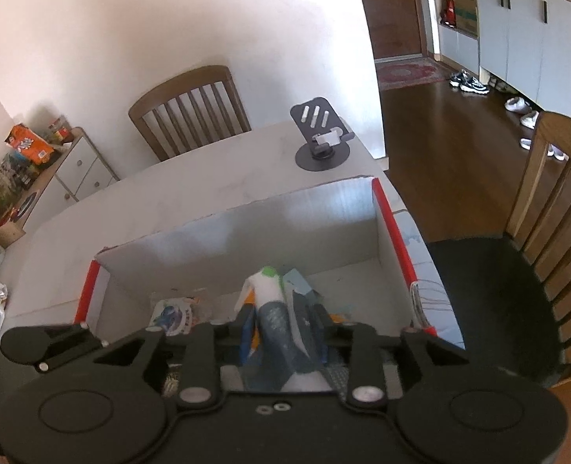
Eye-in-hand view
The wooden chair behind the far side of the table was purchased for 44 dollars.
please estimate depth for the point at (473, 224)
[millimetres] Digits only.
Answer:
1105
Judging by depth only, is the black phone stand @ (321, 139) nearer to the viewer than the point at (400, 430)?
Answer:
Nope
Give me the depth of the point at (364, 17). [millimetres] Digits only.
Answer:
866
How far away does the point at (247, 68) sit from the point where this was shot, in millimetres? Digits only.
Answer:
1004
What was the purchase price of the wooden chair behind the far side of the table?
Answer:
44 dollars
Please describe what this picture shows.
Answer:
A dark gripper is positioned over an open box with red edges containing assorted items, on a pale table with a black stand and wooden chairs nearby in a room with a dark wooden floor.
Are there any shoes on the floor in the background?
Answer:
Yes, there are.
